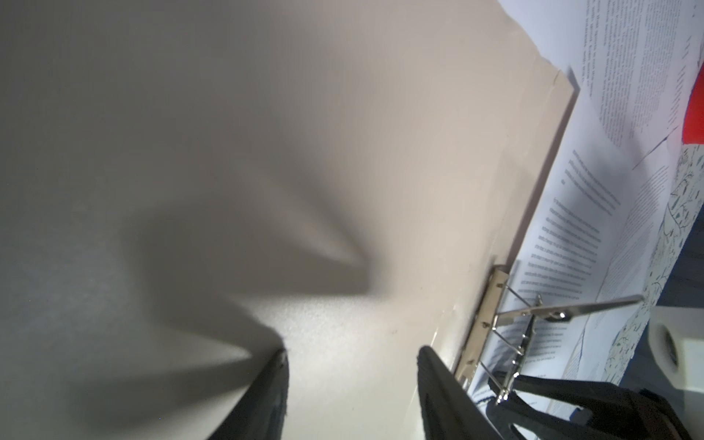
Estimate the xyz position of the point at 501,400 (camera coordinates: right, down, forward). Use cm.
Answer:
(10.4, 11.8, 17.2)

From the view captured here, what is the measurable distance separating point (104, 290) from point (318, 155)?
0.068m

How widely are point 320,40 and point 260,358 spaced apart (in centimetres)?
10.3

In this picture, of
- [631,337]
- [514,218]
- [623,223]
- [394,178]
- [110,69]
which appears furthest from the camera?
[631,337]

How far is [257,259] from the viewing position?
0.082 m

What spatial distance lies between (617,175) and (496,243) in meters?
0.180

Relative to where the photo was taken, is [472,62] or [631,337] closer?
[472,62]

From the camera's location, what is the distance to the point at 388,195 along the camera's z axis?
4.00 inches

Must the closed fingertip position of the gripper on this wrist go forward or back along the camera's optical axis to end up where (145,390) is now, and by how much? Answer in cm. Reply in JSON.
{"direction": "back", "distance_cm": 1.9}

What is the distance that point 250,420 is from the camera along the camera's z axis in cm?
6.2

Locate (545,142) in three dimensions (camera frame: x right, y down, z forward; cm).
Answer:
(11.8, -4.4, 15.1)

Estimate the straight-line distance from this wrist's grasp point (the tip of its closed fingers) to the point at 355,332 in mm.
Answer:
18

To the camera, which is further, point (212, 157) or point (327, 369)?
point (327, 369)

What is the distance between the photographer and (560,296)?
0.227 meters

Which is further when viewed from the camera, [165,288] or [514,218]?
[514,218]

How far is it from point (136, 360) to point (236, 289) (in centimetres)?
3.1

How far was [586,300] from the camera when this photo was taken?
262 millimetres

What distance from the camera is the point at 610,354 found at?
40.1 centimetres

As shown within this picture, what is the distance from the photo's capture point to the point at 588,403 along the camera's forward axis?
0.165 metres

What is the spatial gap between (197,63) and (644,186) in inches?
16.70

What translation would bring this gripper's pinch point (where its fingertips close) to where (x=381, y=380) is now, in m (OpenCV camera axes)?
(0.016, 0.027, 0.035)

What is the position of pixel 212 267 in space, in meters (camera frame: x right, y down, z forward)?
(-0.043, 0.014, 0.076)

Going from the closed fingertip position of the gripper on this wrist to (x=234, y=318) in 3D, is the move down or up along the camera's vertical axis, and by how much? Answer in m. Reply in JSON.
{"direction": "up", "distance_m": 0.020}

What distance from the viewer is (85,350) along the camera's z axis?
0.065m

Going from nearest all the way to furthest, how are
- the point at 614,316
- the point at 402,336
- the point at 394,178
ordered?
the point at 394,178 → the point at 402,336 → the point at 614,316

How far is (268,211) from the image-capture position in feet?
0.262

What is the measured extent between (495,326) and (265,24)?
195 mm
